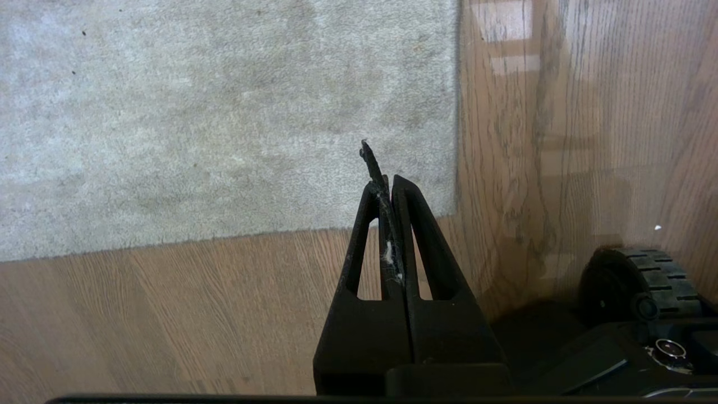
The distance from the camera to the surface at column 635, row 317 is 426 mm.
Looking at the surface at column 486, row 217 and the surface at column 256, row 375, the one further back is the surface at column 256, row 375.
The camera is separated from the surface at column 565, row 174 by 478 mm.
The distance from the camera to the wheel at column 639, row 280 comes out to 427 mm.
